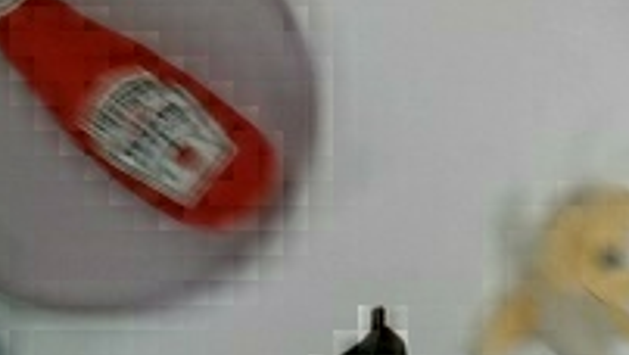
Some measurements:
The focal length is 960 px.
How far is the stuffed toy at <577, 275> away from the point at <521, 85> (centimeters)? around 11.7 centimeters
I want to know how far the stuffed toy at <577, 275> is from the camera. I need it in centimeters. around 56.0 centimeters
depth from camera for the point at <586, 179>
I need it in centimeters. around 56.1 centimeters
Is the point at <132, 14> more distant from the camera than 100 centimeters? no
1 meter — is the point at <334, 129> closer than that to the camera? yes
